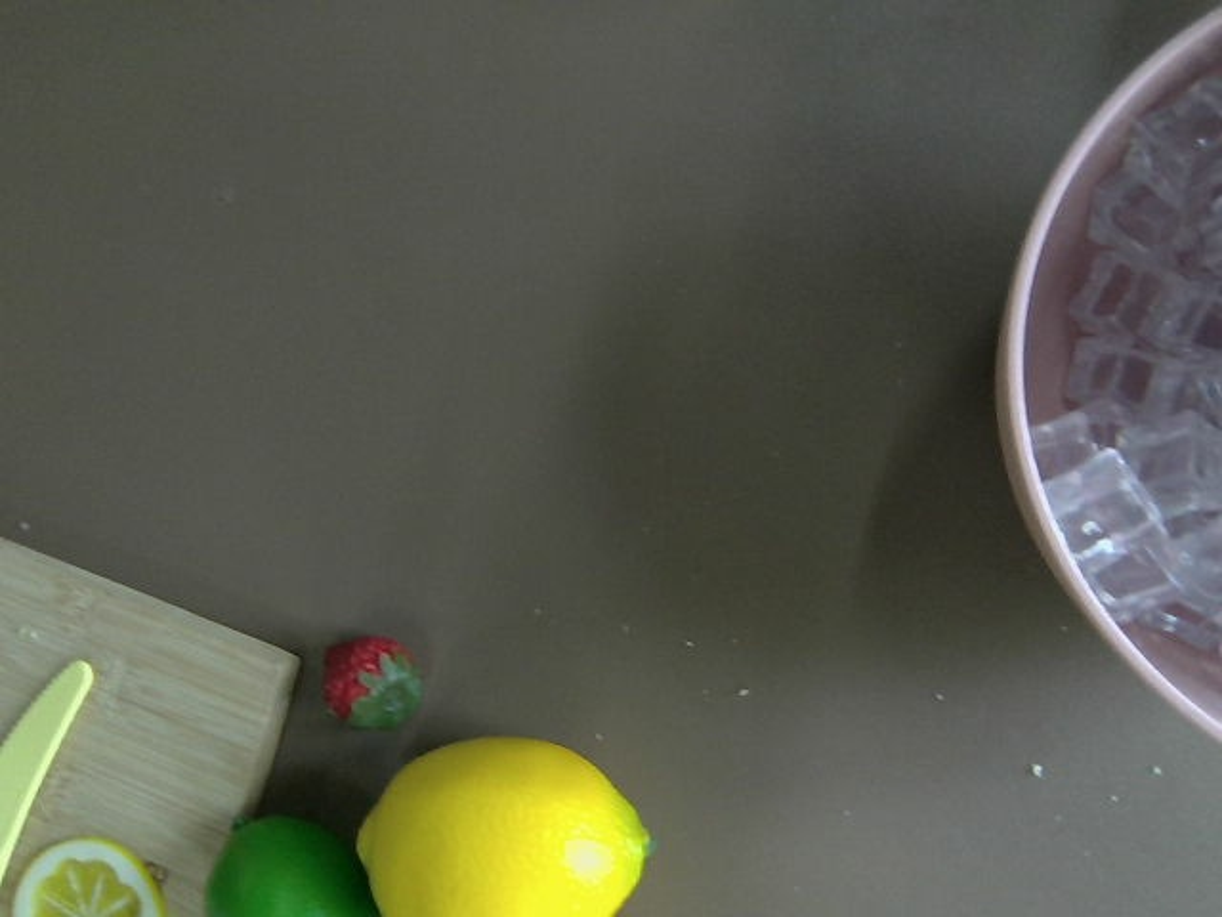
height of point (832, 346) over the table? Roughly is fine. 0 cm
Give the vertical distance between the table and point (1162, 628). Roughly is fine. 3 cm
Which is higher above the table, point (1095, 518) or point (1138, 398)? Point (1095, 518)
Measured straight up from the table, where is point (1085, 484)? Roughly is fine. 7 cm
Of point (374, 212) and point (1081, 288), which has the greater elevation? Point (1081, 288)
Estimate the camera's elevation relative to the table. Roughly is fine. 32 cm
